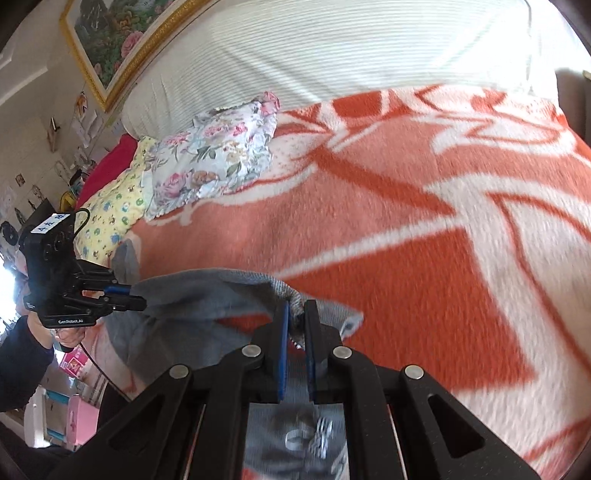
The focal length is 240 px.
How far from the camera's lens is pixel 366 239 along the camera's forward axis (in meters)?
0.261

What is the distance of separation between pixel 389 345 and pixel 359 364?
4.65 inches

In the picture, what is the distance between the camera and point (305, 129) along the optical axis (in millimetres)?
552

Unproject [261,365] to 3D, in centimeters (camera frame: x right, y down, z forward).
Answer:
(-1.2, 4.6, 7.6)

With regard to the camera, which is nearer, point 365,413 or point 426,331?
point 365,413

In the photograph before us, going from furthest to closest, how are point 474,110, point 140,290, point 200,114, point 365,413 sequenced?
point 200,114
point 474,110
point 140,290
point 365,413

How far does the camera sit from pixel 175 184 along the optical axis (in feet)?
1.918

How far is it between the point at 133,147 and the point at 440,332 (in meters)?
1.095

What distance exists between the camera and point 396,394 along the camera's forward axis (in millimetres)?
65

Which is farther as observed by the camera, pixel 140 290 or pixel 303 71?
pixel 303 71

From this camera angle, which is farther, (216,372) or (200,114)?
(200,114)

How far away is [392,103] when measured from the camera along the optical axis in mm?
438

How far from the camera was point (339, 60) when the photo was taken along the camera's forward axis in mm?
416

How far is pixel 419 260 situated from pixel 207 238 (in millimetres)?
362

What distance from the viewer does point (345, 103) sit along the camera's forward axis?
18.77 inches

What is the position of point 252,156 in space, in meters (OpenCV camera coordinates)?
(-0.102, -0.199, 0.527)

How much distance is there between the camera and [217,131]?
540 mm

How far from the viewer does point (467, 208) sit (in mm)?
217

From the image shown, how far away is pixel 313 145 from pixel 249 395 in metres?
0.484

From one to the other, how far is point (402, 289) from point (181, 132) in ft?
2.406

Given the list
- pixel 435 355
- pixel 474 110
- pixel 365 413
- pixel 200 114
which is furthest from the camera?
pixel 200 114

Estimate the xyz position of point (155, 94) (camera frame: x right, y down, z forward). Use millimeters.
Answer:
(-466, -491, 567)

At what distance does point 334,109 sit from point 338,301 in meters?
0.463
